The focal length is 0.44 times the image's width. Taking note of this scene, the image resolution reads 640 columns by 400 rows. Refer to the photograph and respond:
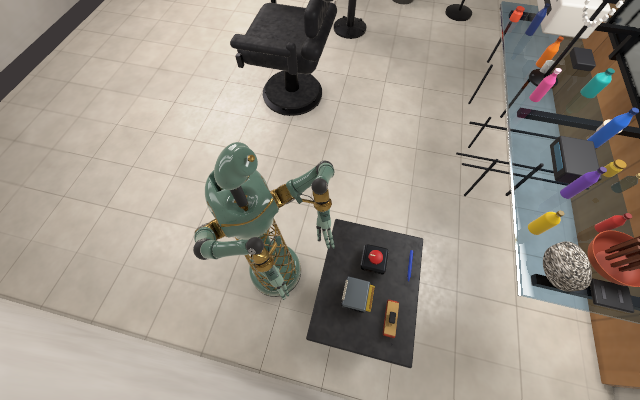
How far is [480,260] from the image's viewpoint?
2.484 metres

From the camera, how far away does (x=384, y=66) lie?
3.606 m

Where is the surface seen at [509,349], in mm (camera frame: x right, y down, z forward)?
(1393, 1099, 2173)

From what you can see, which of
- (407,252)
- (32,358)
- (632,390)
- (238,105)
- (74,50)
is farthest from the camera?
(74,50)

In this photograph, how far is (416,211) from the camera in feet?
8.841

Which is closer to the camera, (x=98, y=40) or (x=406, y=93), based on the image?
(x=406, y=93)

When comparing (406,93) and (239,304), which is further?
(406,93)

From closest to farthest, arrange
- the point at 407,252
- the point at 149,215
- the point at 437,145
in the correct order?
1. the point at 407,252
2. the point at 149,215
3. the point at 437,145

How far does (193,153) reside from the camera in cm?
299.2

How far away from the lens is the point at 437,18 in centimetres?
406.4

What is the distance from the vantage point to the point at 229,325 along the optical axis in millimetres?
2245

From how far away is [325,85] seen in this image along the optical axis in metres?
3.451

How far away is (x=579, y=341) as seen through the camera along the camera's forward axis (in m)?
2.199

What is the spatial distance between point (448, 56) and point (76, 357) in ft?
14.171

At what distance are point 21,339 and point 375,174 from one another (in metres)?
2.546

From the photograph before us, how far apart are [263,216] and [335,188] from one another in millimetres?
1626

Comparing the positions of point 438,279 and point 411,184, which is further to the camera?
point 411,184

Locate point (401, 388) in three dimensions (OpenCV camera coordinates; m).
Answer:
(0.568, 1.313, 2.059)

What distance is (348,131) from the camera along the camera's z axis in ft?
10.269

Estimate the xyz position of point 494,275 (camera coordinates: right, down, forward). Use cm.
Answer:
(143.2, 62.0, 242.5)

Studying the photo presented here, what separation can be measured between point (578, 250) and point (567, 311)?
56.14 inches

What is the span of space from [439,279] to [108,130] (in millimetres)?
3573

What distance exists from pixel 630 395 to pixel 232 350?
105.94 inches
